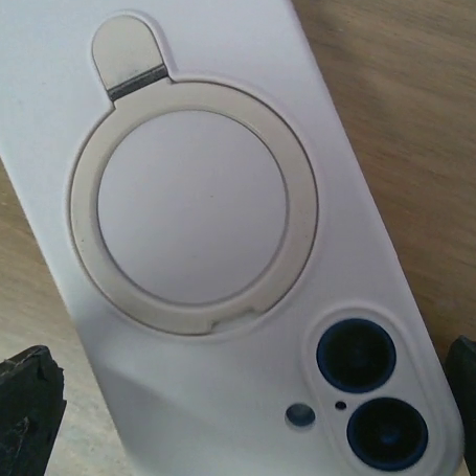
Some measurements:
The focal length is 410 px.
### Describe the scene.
A phone in a pale case lies face down on a wooden surface, with its camera lenses showing. The case has a round ring with a small tab on its back. Dark gripper parts are visible at the left and right edges.

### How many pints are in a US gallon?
Eight pints

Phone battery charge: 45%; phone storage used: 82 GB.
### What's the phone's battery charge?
The phone's battery charge is 45%.

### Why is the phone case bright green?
The phone case isn't green; it's a pale white or light grey.

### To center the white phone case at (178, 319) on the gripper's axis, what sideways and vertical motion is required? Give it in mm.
16 mm to the left, then 15 mm up.

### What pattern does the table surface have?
Brown wood grain

